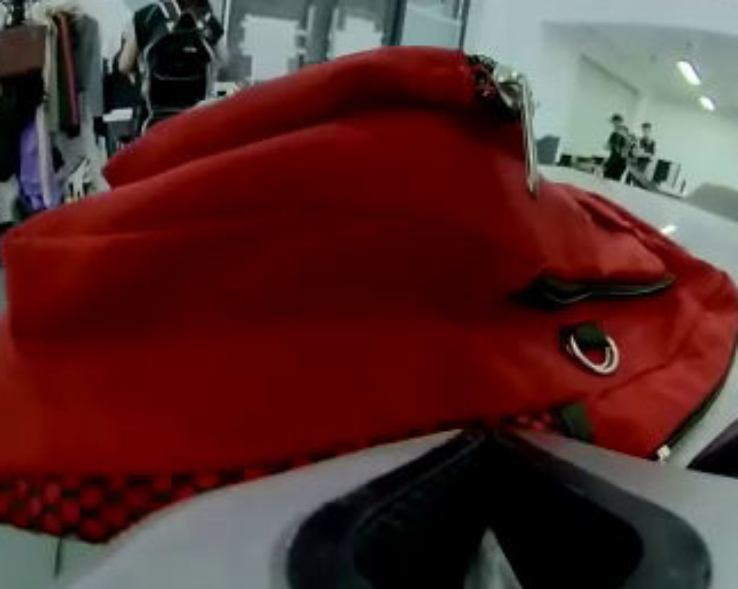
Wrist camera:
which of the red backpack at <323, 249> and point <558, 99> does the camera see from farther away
Farther: point <558, 99>
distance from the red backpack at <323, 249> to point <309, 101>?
Approximately 1.6 in.
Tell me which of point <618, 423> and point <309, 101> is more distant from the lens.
It's point <618, 423>.
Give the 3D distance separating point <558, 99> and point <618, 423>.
Best guess: 220.2 in.
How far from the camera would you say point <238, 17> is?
Depth: 94.6 in.
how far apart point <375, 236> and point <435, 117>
I'd say 1.4 in.
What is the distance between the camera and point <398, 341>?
Maybe 4.3 in.
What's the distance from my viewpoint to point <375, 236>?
It's 3.9 in away.
